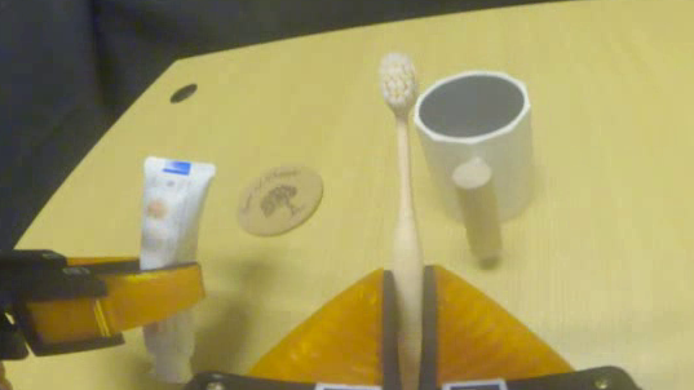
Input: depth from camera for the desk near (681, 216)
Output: 0.232 m
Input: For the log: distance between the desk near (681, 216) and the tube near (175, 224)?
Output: 0.342 m
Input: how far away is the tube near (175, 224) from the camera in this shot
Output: 0.237 m
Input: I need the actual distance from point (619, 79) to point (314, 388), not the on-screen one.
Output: 0.435 m
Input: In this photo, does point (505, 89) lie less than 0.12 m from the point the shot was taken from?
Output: no
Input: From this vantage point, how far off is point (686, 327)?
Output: 0.182 m
